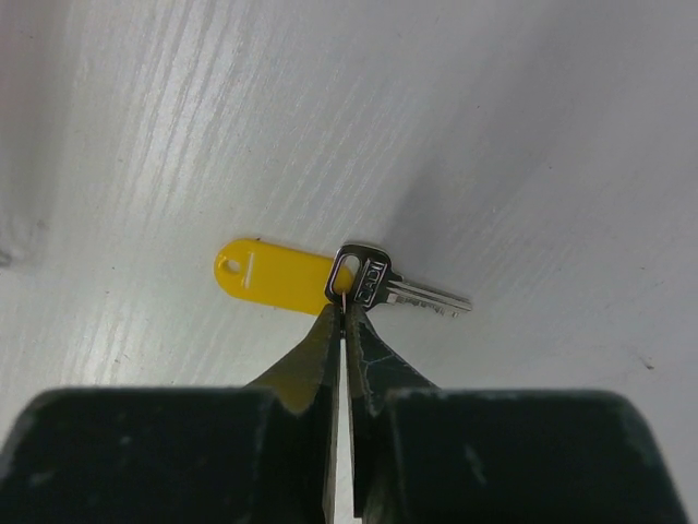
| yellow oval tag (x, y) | (269, 273) |
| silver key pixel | (406, 288) |
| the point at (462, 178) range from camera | 13 centimetres |
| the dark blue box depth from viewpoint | no dark blue box in this image |
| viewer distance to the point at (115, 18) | 12 centimetres |
